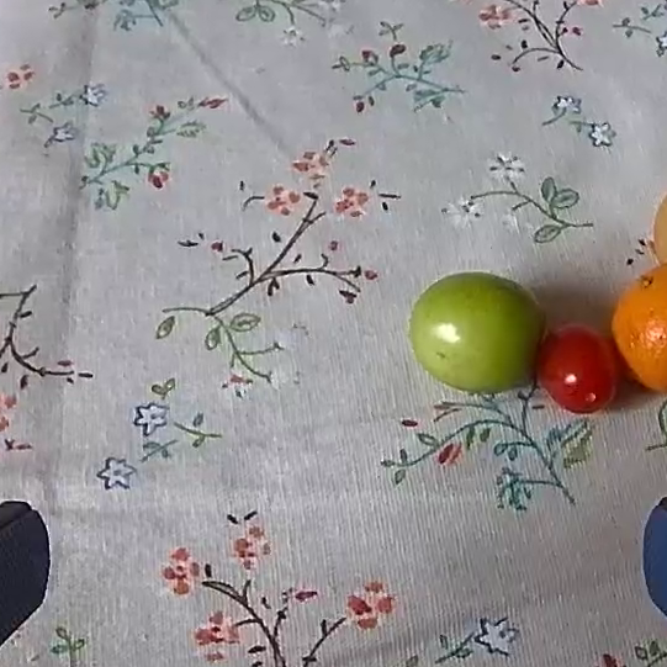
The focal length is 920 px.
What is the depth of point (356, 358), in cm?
23.6
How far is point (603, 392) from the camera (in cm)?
20.8
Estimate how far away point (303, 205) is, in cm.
26.4
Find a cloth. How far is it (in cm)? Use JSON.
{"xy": [295, 67], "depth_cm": 29.5}
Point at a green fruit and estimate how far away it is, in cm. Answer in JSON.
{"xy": [472, 328], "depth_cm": 21.0}
